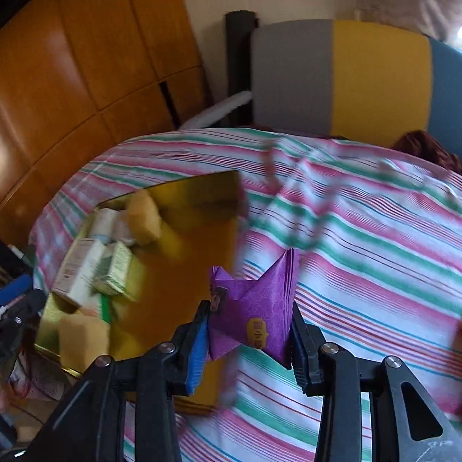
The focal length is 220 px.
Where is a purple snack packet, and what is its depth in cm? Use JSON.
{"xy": [251, 313], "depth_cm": 9.4}
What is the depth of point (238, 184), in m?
0.266
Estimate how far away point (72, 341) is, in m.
0.166
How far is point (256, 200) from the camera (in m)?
0.311
